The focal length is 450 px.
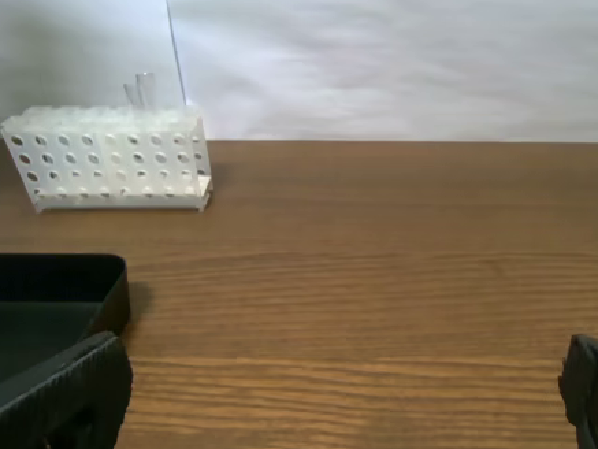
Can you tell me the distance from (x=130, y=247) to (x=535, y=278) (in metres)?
0.366

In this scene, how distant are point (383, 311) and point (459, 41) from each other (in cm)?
37.8

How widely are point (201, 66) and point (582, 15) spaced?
0.474 meters

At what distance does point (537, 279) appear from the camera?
36.3cm

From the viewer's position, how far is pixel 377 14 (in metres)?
0.536

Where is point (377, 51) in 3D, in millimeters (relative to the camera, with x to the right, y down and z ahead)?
(99, -219, 558)

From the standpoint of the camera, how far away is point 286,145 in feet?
2.019

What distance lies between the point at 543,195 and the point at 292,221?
0.284 meters

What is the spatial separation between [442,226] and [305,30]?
0.988ft

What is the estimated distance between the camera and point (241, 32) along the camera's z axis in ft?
1.854

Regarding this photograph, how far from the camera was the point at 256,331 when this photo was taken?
13.21 inches

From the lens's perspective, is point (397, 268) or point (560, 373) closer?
point (560, 373)

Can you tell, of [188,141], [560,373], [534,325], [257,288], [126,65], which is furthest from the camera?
[126,65]

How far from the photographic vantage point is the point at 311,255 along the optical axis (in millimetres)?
410

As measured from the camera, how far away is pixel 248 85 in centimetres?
59.9

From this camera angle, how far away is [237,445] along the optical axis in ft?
0.858

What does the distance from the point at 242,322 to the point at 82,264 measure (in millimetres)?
128

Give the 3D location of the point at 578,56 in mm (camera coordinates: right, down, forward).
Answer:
(351, -212, 529)

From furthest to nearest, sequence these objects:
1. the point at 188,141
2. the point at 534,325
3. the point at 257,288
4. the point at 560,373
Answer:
the point at 188,141 > the point at 257,288 > the point at 534,325 > the point at 560,373

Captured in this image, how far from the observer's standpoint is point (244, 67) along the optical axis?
1.929 feet

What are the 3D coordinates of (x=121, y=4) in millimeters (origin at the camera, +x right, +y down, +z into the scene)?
(-213, -266, 563)

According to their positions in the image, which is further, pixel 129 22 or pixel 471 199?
pixel 129 22

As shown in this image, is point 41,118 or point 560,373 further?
point 41,118
